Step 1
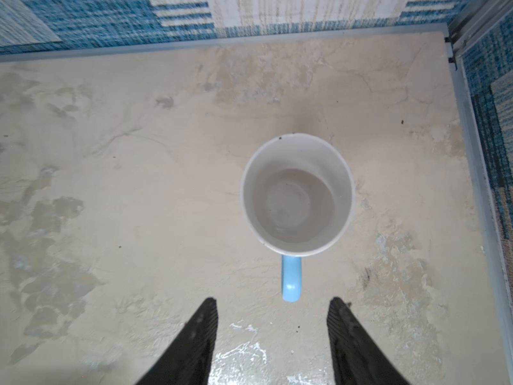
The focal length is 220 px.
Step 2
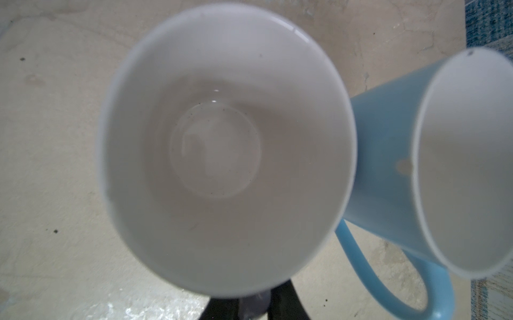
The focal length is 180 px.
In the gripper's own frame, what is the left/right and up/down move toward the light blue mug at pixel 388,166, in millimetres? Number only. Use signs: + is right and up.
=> 50, 56
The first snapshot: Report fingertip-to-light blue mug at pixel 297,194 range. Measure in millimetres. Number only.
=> 173
